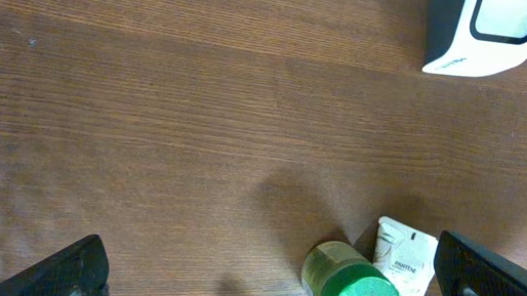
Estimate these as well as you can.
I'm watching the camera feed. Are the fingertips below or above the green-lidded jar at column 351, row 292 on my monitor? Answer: Above
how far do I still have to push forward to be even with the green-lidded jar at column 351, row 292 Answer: 11.6 centimetres
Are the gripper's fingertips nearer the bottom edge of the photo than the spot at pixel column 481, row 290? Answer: No
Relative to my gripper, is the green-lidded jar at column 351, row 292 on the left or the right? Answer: Right
